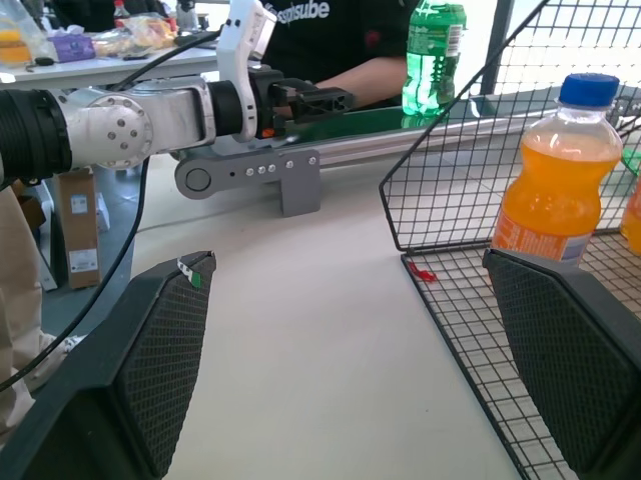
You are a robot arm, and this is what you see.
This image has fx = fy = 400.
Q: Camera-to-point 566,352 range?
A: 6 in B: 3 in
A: B: 3 in
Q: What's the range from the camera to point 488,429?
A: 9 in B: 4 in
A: A: 9 in
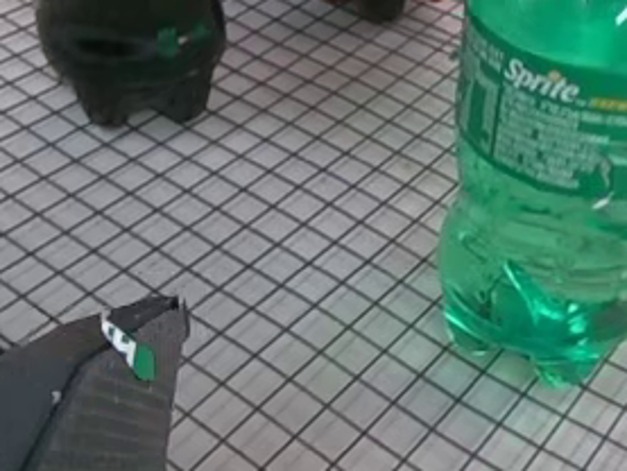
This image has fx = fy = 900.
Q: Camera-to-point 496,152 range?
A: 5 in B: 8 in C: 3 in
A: B: 8 in
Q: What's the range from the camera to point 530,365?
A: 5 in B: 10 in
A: B: 10 in
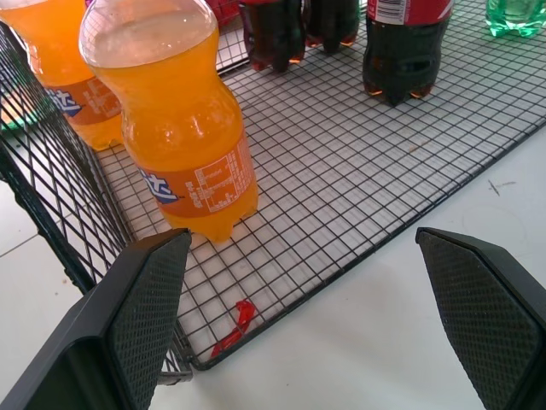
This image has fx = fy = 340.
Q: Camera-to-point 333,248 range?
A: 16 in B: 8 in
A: B: 8 in
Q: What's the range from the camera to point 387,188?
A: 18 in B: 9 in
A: B: 9 in
